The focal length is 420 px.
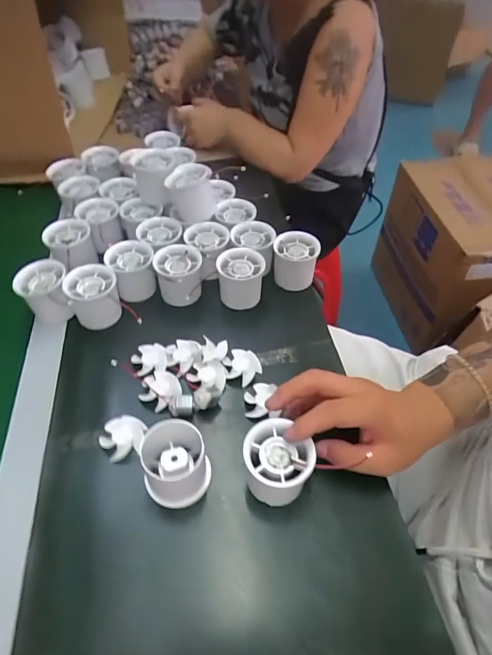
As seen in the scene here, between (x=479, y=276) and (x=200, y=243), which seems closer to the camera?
(x=200, y=243)

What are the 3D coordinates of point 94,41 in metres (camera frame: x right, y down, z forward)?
(-0.350, -0.662, 0.963)

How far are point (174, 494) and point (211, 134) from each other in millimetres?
685

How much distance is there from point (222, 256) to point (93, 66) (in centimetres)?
69.2

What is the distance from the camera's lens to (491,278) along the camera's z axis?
1.112 meters

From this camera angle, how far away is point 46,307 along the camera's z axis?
46.7 centimetres

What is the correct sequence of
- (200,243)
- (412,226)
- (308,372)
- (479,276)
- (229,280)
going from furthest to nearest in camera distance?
1. (412,226)
2. (479,276)
3. (200,243)
4. (229,280)
5. (308,372)

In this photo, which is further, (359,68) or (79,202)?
(359,68)

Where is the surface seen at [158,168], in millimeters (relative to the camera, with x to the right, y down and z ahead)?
(-111, -203, 531)

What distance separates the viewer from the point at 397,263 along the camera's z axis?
138.0cm

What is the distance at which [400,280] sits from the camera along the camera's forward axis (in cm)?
138.9

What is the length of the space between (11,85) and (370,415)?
630mm

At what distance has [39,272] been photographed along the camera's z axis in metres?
0.474

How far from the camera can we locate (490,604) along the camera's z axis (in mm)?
352

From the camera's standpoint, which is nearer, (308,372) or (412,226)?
(308,372)

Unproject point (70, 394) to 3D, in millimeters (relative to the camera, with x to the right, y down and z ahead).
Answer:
(-179, 68, 423)

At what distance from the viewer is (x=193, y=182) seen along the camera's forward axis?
0.502m

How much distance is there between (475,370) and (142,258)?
0.374m

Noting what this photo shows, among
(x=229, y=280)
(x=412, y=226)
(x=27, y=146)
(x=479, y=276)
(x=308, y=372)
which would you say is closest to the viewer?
(x=308, y=372)

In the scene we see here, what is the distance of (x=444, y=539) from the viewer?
40.5 cm

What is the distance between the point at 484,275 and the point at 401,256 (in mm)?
318

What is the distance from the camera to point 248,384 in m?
0.432

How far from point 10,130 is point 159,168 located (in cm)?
27.8
